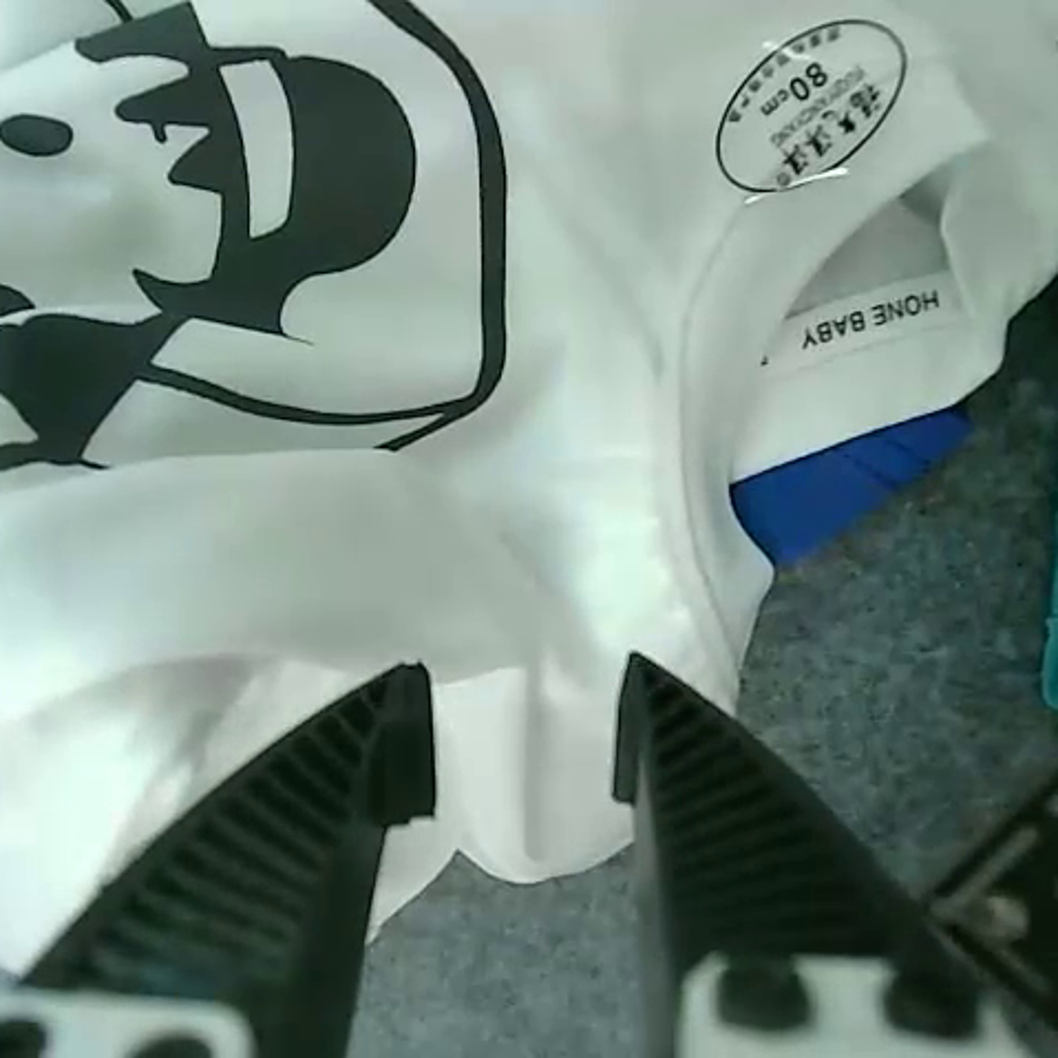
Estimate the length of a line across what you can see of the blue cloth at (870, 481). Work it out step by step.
True span: about 4.3 cm
Opposite edges: (746, 528), (950, 452)
Apparent span = sqrt((950 - 746)^2 + (528 - 452)^2) = 218 px
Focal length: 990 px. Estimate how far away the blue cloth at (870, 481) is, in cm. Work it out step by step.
Distance = focal length * true span / apparent span = 990 * 4.3 / 218 = 19.5 cm
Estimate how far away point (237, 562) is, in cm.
12.7
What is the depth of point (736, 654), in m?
0.189
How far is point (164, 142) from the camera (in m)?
0.169
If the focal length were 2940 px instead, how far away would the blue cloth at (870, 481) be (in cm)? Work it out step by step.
Distance = focal length * true span / apparent span = 2940 * 4.3 / 218 = 58.0 cm
